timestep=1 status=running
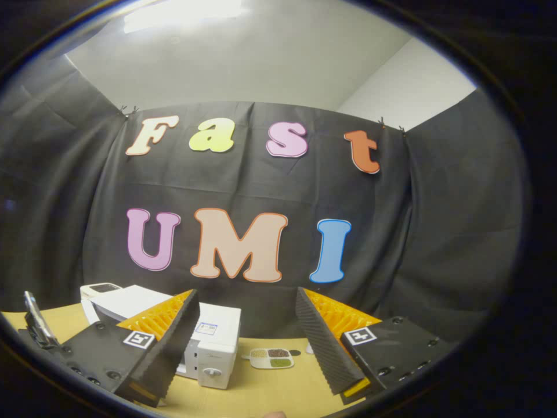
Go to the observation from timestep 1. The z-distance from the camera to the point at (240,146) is 0.812 metres.
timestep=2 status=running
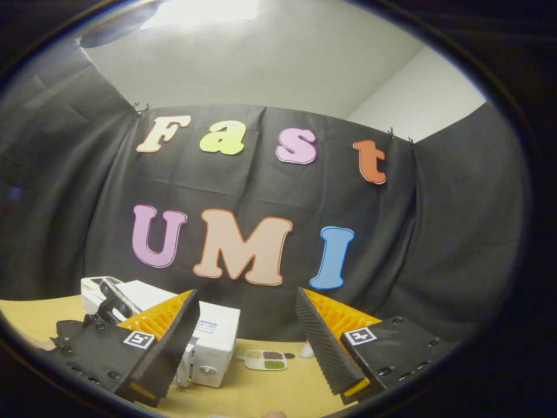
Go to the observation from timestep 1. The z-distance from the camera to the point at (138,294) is 0.437 metres.
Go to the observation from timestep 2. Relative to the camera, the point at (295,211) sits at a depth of 0.788 metres.
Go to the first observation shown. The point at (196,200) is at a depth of 0.732 metres.
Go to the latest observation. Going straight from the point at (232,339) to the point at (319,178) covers 0.768 metres.
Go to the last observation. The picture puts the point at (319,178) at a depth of 0.832 metres.
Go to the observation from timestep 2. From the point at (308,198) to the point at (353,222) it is 0.246 metres.
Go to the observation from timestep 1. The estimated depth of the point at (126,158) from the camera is 0.722 metres.
